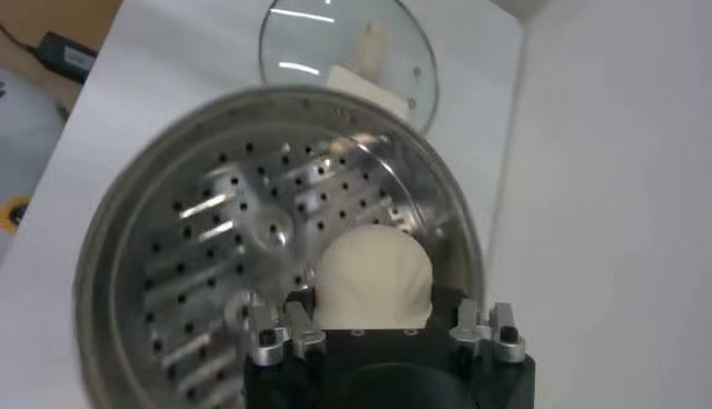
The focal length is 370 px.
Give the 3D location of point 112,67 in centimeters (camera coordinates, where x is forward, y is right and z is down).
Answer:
(42.7, -29.0, -17.0)

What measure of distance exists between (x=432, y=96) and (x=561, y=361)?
0.414 m

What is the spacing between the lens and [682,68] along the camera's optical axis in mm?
434

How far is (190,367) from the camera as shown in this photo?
0.285 m

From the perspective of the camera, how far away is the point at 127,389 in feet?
0.826

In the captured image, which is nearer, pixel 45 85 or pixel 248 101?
pixel 248 101

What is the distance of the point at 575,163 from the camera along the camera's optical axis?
0.523 m

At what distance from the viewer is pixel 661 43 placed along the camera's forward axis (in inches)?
18.32

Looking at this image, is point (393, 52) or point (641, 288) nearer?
point (641, 288)

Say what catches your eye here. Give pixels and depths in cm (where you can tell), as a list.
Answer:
- steamer (135, 222): 27.4 cm
- baozi (373, 272)
- cover (313, 46): 52.4 cm

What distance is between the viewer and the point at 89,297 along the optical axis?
0.215 meters

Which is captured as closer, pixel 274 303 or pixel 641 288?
pixel 274 303

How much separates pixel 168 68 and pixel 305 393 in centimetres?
45.5

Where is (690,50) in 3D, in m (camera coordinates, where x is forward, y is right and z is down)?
(0.433, 0.394, -0.191)

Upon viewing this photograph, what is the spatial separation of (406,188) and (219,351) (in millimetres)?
219

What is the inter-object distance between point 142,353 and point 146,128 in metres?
0.276

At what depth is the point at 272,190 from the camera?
32.9cm

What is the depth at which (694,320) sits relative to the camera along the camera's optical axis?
351mm
